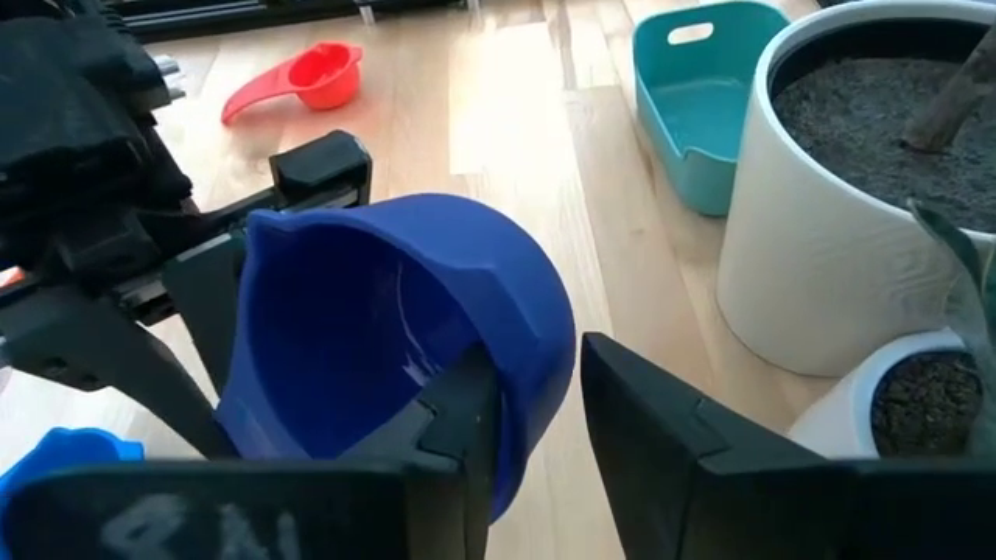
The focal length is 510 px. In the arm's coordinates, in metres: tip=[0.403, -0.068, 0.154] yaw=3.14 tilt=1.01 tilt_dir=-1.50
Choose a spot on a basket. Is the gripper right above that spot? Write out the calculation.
Basket: pixel (701, 100)
Where the gripper would land: (544, 365)
Offset right in the picture ≈ 0.137 m
Offset up in the picture ≈ 0.304 m
Picture right, in the arm's axes = (cos(yaw), sin(yaw)) = (cos(3.14), sin(3.14)) = (-1.000, 0.002)
Picture up, in the arm's axes = (-sin(yaw), cos(yaw)) = (-0.002, -1.000)
Move = offset right × picture right + offset up × picture up = 0.137 × (-1.000, 0.002) + 0.304 × (-0.002, -1.000) = (-0.138, -0.304) m
Goal = tip + move = (0.403, -0.068) + (-0.138, -0.304) = (0.265, -0.372) m
Length of the move = √((-0.138)² + (-0.304)²) = 0.334 m
Lined up (within 0.02 m)? 0.334 ≥ 0.02, so no
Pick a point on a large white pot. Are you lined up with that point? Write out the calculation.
Large white pot: pixel (848, 220)
Where the gripper would land: (544, 365)
Offset right in the picture ≈ 0.106 m
Offset up in the picture ≈ 0.068 m
Picture right, in the arm's axes = (cos(yaw), sin(yaw)) = (cos(3.14), sin(3.14)) = (-1.000, 0.002)
Picture up, in the arm's axes = (-sin(yaw), cos(yaw)) = (-0.002, -1.000)
Move = offset right × picture right + offset up × picture up = 0.106 × (-1.000, 0.002) + 0.068 × (-0.002, -1.000) = (-0.106, -0.068) m
Goal = tip + move = (0.403, -0.068) + (-0.106, -0.068) = (0.297, -0.136) m
Length of the move = √((-0.106)² + (-0.068)²) = 0.126 m
Lined up (within 0.02 m)? 0.126 ≥ 0.02, so no
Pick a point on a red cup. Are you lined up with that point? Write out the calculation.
Red cup: pixel (299, 81)
Where the gripper would land: (544, 365)
Offset right in the picture ≈ -0.196 m
Offset up in the picture ≈ 0.348 m
Picture right, in the arm's axes = (cos(yaw), sin(yaw)) = (cos(3.14), sin(3.14)) = (-1.000, 0.002)
Picture up, in the arm's axes = (-sin(yaw), cos(yaw)) = (-0.002, -1.000)
Move = offset right × picture right + offset up × picture up = -0.196 × (-1.000, 0.002) + 0.348 × (-0.002, -1.000) = (0.195, -0.348) m
Goal = tip + move = (0.403, -0.068) + (0.195, -0.348) = (0.598, -0.416) m
Length of the move = √(0.195² + (-0.348)²) = 0.399 m
Lined up (within 0.02 m)? 0.399 ≥ 0.02, so no
